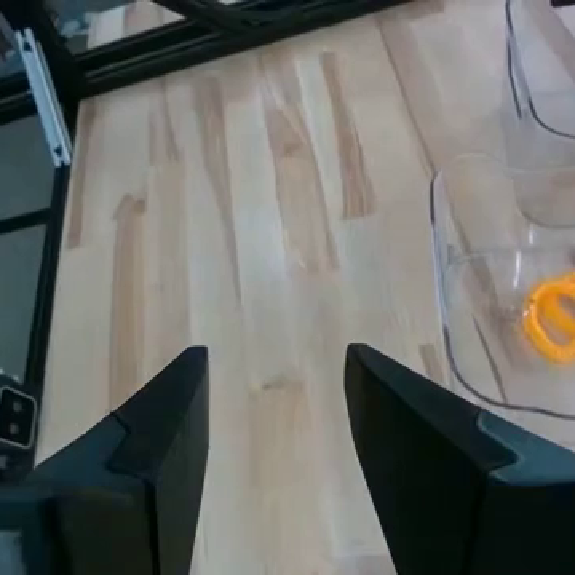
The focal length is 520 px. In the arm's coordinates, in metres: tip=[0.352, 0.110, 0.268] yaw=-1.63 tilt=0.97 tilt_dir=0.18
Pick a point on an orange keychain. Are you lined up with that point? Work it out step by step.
Orange keychain: at (561, 352)
Where the gripper would land if lowered straight down: (394, 534)
Offset right in the image: about 0.127 m
Offset up in the image: about 0.106 m
Image right, in the arm's axes = (cos(yaw), sin(yaw)) = (cos(-1.63), sin(-1.63)) = (-0.059, -0.998)
Image up, in the arm's axes = (-sin(yaw), cos(yaw)) = (0.998, -0.059)
Move = offset right * image right + offset up * image up = 0.127 * (-0.059, -0.998) + 0.106 * (0.998, -0.059) = (0.098, -0.133) m
Target = tip + move = (0.352, 0.110) + (0.098, -0.133) = (0.450, -0.023) m
Distance to move = sqrt(0.098^2 + (-0.133)^2) = 0.165 m
Lined up (within 0.02 m)? 0.165 >= 0.02, so no
